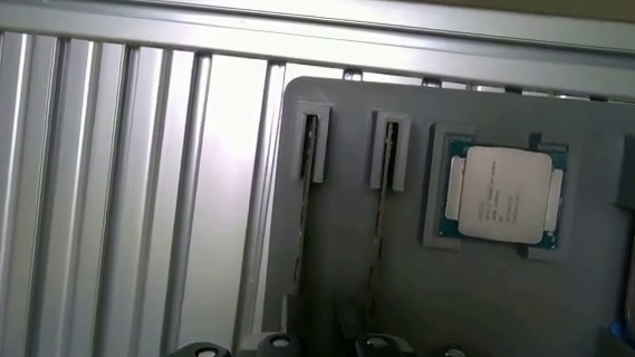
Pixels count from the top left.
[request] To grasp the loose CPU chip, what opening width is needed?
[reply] 5.1 cm
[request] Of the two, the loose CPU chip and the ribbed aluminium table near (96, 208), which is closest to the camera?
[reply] the loose CPU chip
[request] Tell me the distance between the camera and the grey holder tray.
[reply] 21.2 cm
